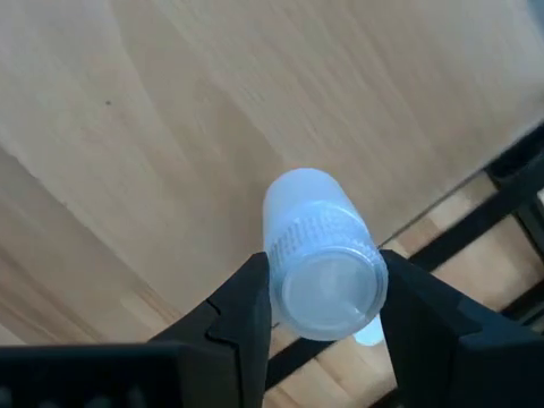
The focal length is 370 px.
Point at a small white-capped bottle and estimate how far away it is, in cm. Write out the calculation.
Position in the image: (323, 278)
Edges: (268, 260), (376, 247)
Size in pixels = sqrt((376 - 268)^2 + (260 - 247)^2) = 109 px
Physical size: about 2.9 cm
Distance from the camera = focal length * physical size / size in pixels = 370 * 2.9 / 109 = 9.8 cm
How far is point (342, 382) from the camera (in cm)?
37.5
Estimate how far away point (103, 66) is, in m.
0.136
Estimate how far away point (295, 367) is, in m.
0.146
